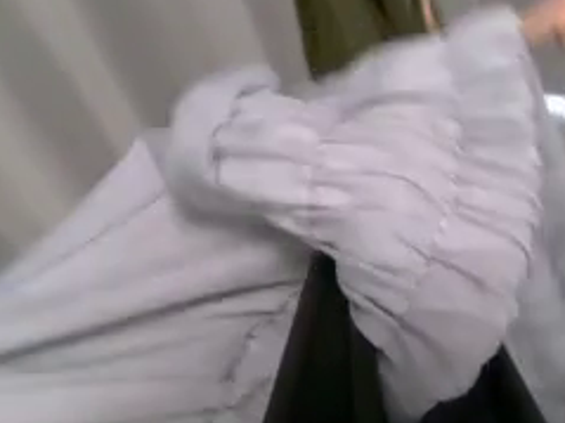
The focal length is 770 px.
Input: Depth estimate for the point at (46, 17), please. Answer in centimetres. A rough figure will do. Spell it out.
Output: one hundred thirteen centimetres
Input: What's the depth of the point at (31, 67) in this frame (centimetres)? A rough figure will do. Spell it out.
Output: one hundred eighteen centimetres
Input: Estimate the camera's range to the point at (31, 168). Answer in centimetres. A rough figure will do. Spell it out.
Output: one hundred thirty-one centimetres
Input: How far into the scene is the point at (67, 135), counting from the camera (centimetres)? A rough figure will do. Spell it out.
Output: one hundred twenty-nine centimetres
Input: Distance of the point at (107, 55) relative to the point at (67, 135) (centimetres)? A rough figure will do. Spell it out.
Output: seventeen centimetres
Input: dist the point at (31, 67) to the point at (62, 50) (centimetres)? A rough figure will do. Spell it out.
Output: five centimetres
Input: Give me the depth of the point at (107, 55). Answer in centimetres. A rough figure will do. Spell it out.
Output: one hundred twenty centimetres
